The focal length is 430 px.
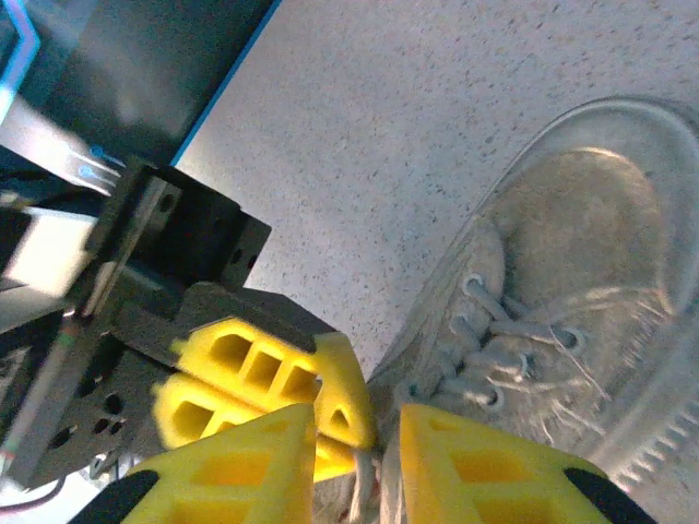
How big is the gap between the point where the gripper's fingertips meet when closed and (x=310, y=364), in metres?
0.033

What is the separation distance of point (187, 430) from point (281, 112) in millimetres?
383

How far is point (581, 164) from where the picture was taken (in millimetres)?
147

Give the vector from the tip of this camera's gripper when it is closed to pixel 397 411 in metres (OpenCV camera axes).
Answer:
(0.013, 0.011, 0.041)

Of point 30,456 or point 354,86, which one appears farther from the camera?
point 354,86

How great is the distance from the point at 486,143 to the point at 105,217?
0.198 m

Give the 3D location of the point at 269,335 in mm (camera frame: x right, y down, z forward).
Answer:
(-23, 20, 120)

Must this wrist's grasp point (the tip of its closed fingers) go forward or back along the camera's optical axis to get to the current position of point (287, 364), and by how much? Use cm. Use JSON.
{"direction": "forward", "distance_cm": 2.9}

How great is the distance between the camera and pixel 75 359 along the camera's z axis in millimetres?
118

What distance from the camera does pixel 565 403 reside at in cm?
12.7

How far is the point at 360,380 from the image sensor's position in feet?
0.441

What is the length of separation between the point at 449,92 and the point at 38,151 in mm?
614

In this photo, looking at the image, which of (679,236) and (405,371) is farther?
(405,371)

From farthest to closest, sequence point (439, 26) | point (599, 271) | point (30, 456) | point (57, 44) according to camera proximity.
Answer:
1. point (57, 44)
2. point (439, 26)
3. point (599, 271)
4. point (30, 456)

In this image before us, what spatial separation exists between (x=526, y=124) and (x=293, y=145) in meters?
0.229

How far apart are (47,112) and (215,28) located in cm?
26.2

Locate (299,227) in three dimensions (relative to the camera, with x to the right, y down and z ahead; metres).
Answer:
(-0.041, -0.031, 0.343)

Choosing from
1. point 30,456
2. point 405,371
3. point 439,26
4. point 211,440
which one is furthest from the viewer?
point 439,26

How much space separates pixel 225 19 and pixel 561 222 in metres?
0.619

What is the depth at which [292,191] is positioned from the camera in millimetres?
371

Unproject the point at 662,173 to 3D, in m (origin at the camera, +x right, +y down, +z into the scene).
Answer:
(0.093, -0.028, 0.126)

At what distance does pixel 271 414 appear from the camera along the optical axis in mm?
84

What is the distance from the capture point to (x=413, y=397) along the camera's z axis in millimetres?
134

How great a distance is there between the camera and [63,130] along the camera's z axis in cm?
60.7

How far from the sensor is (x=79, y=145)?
0.626 metres

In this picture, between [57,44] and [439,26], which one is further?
[57,44]

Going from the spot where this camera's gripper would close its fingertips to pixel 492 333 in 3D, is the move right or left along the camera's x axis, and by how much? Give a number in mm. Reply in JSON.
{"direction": "right", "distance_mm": 47}
